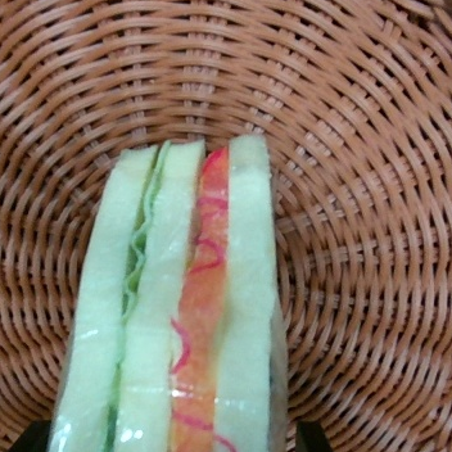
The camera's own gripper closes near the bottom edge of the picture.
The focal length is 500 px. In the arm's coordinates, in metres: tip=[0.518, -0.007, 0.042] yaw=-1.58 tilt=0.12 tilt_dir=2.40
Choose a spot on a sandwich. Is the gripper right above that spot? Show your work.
Sandwich: at (173, 387)
Where the gripper would land: (190, 396)
Offset right in the image ≈ 0.006 m, ignoring height (the point only appears left of the landing spot because of the viewpoint)
Offset up in the image ≈ 0.040 m
Image right, in the arm's axes = (cos(yaw), sin(yaw)) = (cos(-1.58), sin(-1.58)) = (-0.009, -1.000)
Image up, in the arm's axes = (-sin(yaw), cos(yaw)) = (1.000, -0.009)
Move = offset right × image right + offset up × image up = 0.006 × (-0.009, -1.000) + 0.040 × (1.000, -0.009) = (0.040, -0.006) m
Target = tip + move = (0.518, -0.007) + (0.040, -0.006) = (0.558, -0.013) m
Distance to move = √(0.040² + (-0.006)²) = 0.040 m
Lined up (within 0.02 m)? 0.040 ≥ 0.02, so no
